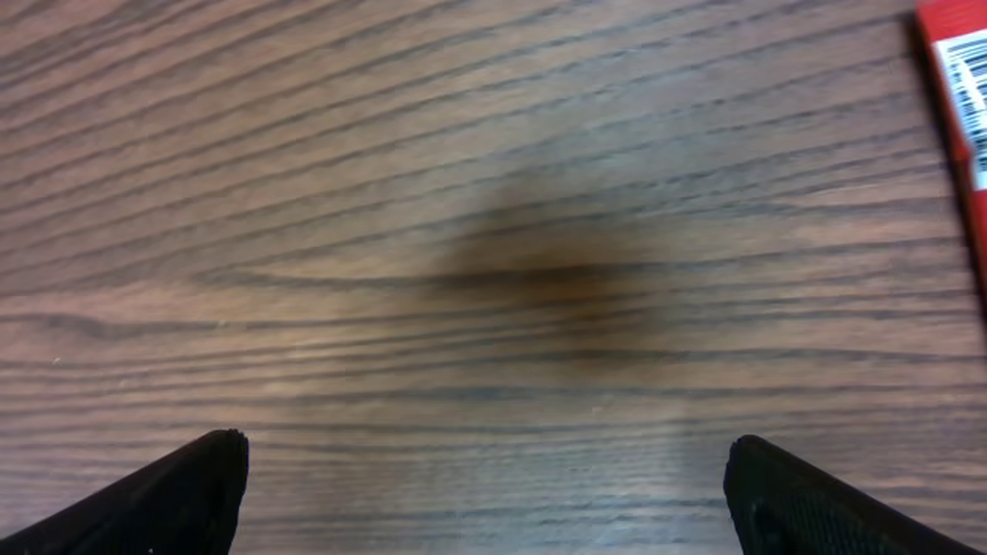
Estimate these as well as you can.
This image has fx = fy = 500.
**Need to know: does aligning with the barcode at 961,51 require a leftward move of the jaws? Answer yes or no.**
No.

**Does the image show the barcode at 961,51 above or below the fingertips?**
The barcode at 961,51 appears above the fingertips in the image.

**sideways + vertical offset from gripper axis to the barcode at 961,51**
You'd move 9.9 centimetres right and 7.1 centimetres up.

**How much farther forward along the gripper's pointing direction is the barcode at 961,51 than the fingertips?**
The barcode at 961,51: 4.3 centimetres.

